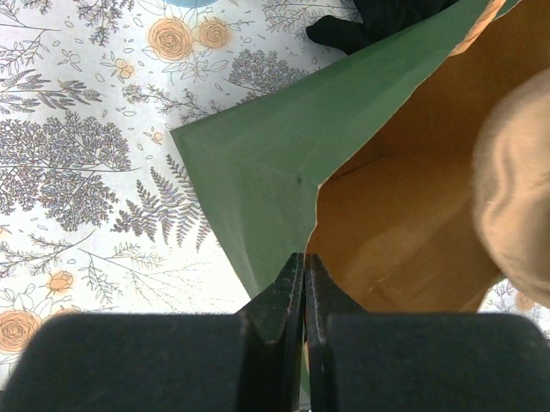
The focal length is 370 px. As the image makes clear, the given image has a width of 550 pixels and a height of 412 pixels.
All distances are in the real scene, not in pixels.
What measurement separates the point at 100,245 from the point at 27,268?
62 millimetres

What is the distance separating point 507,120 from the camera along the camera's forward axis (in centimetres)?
12.3

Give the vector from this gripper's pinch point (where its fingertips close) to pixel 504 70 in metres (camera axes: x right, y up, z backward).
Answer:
(0.132, 0.106, -0.070)

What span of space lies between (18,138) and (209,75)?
17.5 centimetres

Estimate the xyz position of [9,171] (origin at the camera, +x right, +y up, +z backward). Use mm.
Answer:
(-230, 30, -343)

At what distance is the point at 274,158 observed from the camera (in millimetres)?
144

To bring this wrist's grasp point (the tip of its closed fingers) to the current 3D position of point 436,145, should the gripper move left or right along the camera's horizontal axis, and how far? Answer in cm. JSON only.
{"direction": "right", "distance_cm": 12.7}

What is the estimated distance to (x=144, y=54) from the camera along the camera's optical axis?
0.360 m

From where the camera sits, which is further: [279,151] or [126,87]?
[126,87]

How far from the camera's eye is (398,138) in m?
0.356

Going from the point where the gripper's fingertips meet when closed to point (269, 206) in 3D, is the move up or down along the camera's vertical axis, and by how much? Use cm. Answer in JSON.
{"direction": "up", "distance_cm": 2.0}

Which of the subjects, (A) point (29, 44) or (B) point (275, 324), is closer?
(B) point (275, 324)

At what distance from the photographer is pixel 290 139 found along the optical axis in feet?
0.479

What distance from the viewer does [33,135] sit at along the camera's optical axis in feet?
1.132

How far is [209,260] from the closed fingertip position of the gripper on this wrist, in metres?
0.255

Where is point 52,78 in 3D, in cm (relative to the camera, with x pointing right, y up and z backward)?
(-19.4, 11.2, -34.5)

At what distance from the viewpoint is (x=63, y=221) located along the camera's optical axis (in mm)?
355

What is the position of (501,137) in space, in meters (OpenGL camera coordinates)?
(0.083, 0.025, -0.127)

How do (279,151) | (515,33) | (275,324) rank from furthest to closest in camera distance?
(515,33), (279,151), (275,324)

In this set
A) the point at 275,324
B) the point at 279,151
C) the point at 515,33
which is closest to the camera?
the point at 275,324

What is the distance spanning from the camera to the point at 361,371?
0.030 m

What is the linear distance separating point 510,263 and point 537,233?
0.72 inches

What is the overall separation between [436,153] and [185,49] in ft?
0.844

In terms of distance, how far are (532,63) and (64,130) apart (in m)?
0.369

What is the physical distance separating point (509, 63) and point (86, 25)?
347 millimetres

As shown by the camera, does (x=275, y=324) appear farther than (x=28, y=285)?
No

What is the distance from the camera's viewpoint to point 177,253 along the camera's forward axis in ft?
1.248
